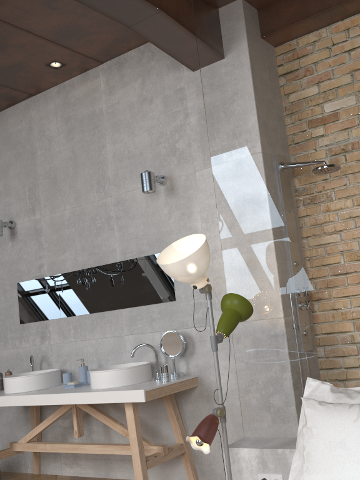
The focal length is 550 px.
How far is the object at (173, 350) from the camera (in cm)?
398.8
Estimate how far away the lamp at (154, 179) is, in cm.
414.9
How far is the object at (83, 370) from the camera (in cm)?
438.2
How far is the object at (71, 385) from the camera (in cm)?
423.8
